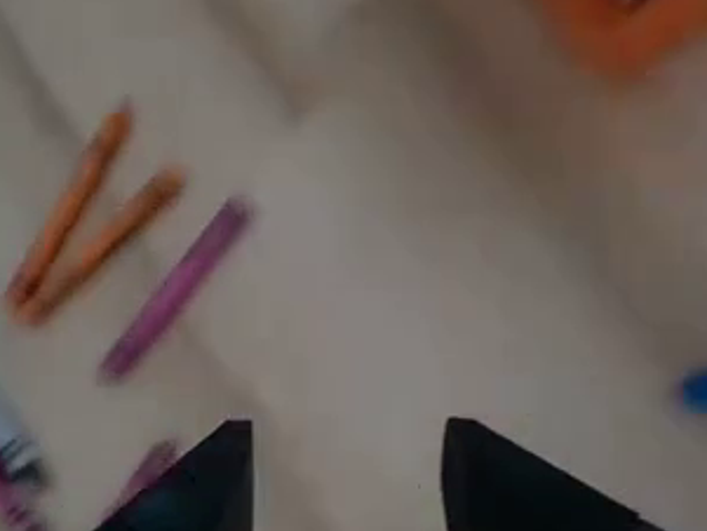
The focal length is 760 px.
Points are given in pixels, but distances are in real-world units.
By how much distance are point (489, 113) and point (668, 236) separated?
0.069m

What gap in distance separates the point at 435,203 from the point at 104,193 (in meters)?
0.128

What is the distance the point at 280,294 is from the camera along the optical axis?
0.875 ft

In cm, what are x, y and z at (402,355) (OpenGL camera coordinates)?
(1.5, -3.0, -25.2)

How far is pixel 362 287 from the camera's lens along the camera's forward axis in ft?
0.855

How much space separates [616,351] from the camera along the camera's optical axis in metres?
0.238

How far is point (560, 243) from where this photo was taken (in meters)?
0.250

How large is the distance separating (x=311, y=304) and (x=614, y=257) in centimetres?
9.8

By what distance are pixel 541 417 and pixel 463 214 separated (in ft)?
0.228

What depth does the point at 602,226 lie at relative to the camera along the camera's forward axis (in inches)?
9.79

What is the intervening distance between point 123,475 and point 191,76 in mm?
153

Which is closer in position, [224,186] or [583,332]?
[583,332]

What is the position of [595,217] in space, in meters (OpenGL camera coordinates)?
(0.075, 0.015, -0.250)

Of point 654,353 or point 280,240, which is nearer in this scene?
point 654,353

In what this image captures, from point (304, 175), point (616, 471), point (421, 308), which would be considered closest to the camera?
point (616, 471)

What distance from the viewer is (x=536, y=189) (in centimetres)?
25.6

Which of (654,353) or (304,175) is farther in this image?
(304,175)

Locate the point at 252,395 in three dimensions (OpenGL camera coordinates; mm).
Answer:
(-35, -45, -260)

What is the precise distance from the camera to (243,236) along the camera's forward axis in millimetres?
275

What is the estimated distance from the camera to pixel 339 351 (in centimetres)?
25.7

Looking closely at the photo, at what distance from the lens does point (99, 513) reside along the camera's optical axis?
0.856ft

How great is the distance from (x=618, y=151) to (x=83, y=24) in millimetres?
215

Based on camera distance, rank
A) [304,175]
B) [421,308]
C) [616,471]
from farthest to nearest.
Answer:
[304,175]
[421,308]
[616,471]
